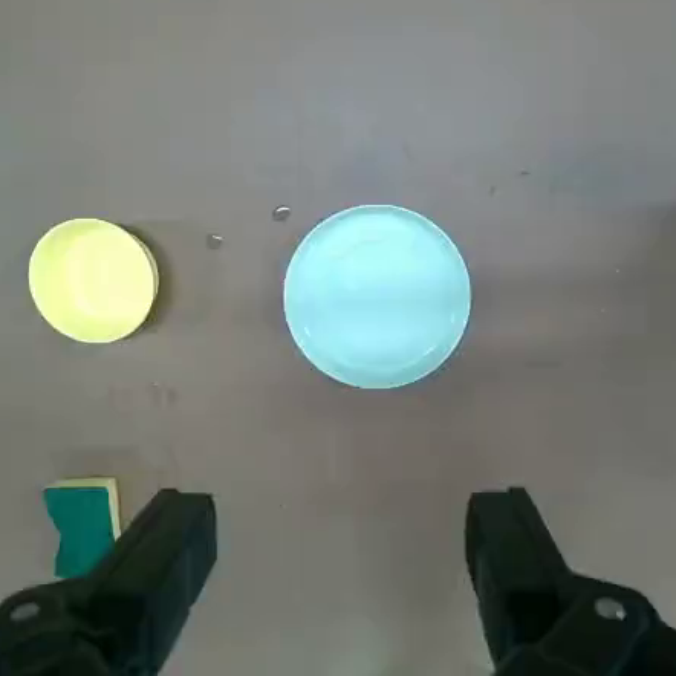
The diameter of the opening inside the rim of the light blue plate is 6.8in.
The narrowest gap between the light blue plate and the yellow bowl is 4.6in.
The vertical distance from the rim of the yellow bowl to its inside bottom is 1.5in.
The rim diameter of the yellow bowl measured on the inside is 4.2in.
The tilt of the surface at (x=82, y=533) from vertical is 90°.
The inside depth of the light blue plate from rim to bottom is 0.6in.
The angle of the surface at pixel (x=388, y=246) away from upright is 89°.
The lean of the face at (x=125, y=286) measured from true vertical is 88°.
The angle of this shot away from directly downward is 14°.
